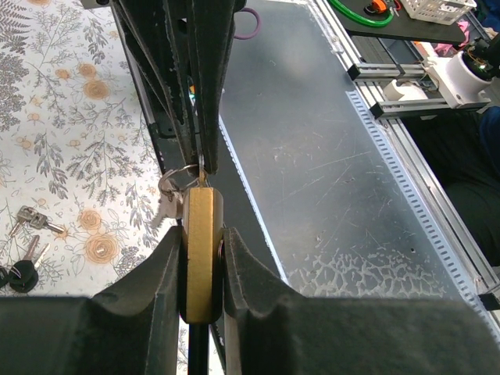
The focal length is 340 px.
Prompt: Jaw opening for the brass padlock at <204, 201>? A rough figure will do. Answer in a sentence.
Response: It's about 11 millimeters across.

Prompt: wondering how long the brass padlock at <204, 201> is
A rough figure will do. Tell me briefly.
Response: Around 45 millimeters, longest side.

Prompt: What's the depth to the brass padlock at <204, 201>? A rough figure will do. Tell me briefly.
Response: About 114 millimeters.

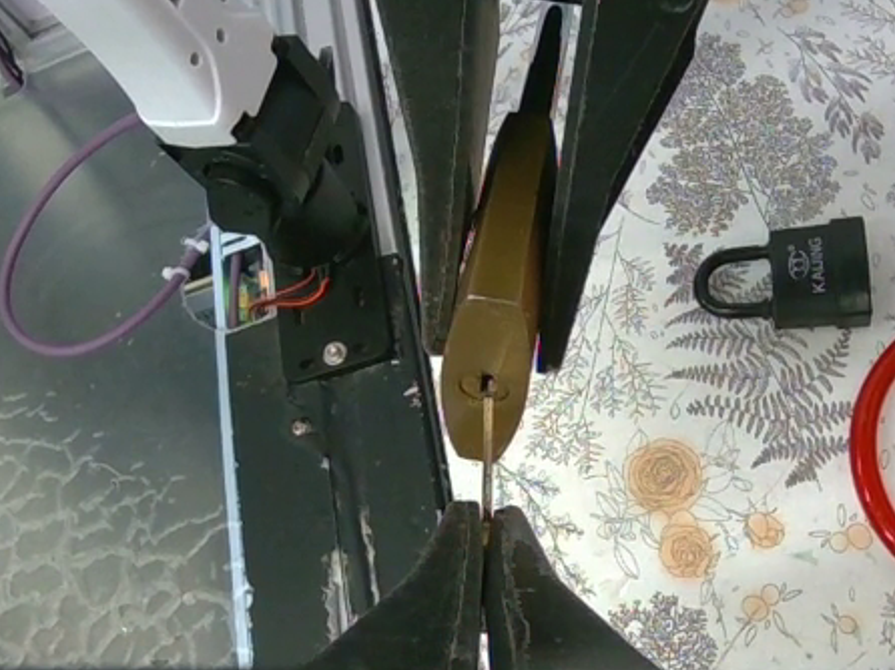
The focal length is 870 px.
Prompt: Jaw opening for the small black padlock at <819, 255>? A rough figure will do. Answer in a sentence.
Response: It's about 53 millimeters across.

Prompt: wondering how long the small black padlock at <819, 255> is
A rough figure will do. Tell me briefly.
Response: Around 86 millimeters, longest side.

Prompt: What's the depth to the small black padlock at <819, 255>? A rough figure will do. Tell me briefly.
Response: About 442 millimeters.

